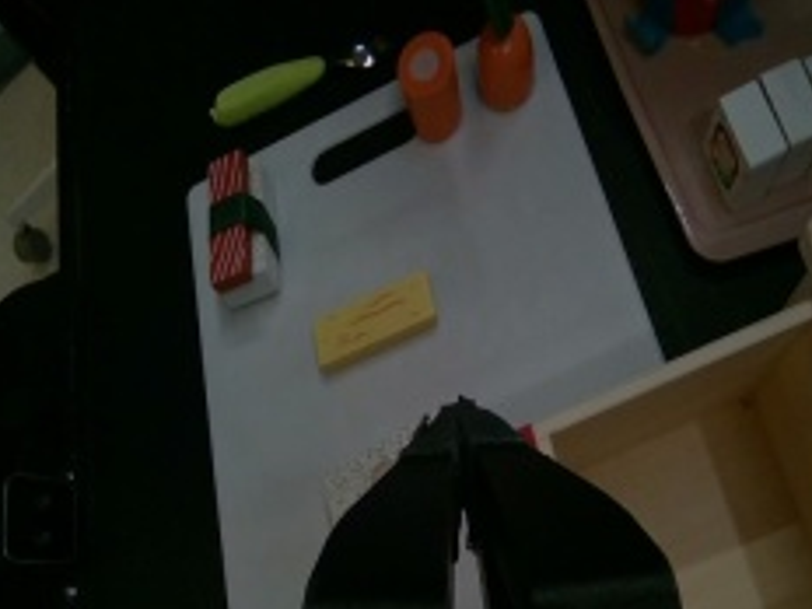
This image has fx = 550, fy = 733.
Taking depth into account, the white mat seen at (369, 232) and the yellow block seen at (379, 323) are 6.1 cm apart.
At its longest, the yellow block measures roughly 7.7 cm.
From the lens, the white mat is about 37.0 cm away.
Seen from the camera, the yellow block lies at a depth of 33.5 cm.
